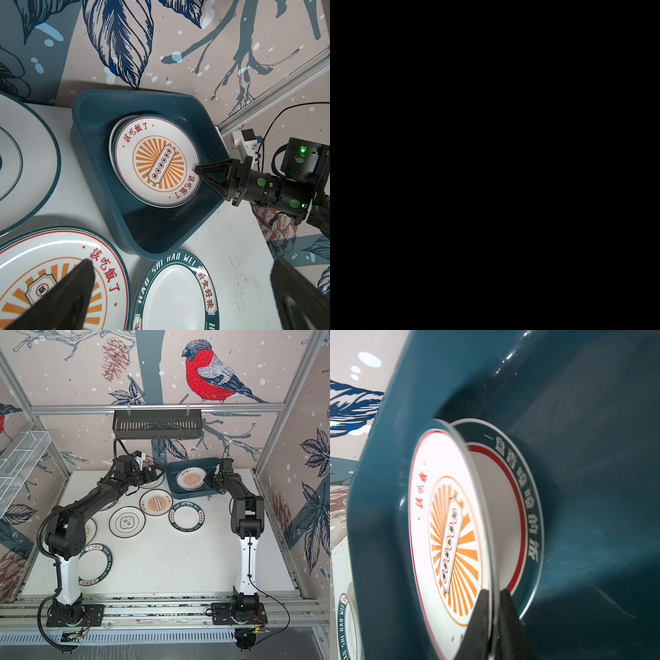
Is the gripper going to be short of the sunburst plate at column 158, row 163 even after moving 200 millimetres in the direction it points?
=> yep
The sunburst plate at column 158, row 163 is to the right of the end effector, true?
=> nope
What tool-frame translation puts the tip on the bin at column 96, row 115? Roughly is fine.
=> The bin at column 96, row 115 is 137 millimetres to the left, 14 millimetres up and 246 millimetres forward.
